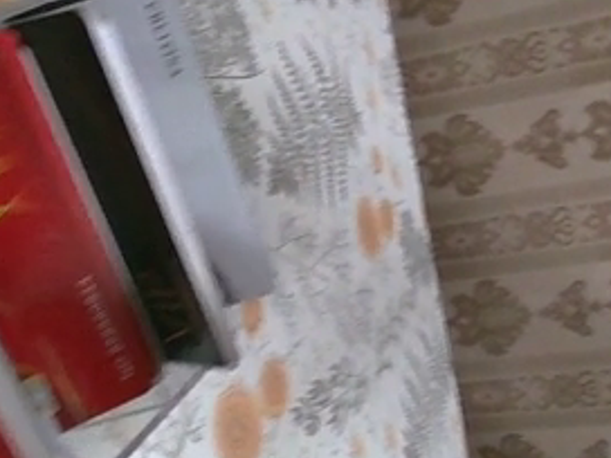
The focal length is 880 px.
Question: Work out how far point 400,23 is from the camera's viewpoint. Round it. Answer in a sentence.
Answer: From the viewpoint of this photo, point 400,23 is 73 centimeters away.

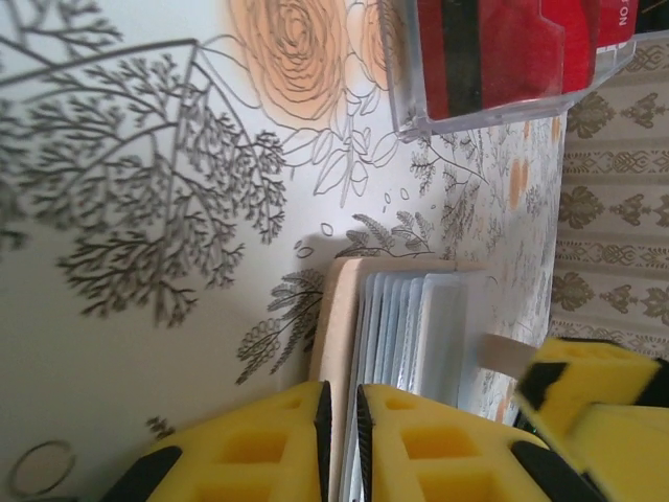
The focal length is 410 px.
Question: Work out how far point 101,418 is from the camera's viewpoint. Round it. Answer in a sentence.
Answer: From the viewpoint of this photo, point 101,418 is 6 centimeters away.

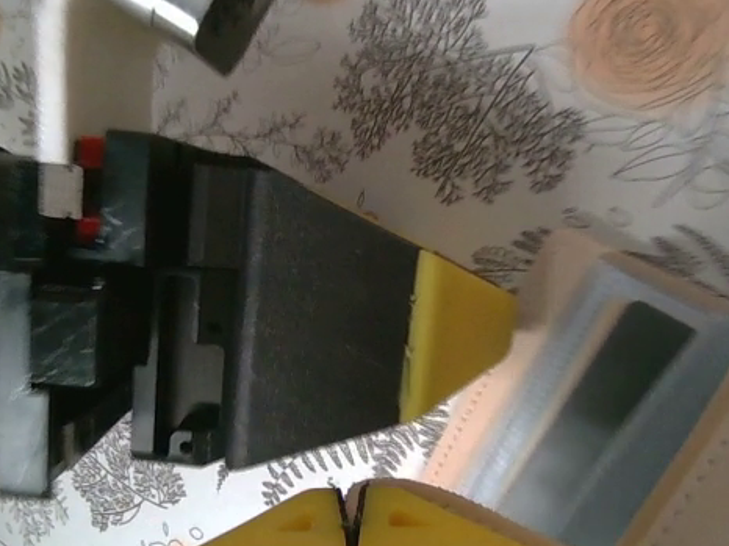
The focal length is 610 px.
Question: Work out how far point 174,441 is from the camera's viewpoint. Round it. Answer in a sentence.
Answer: From the viewpoint of this photo, point 174,441 is 13 centimeters away.

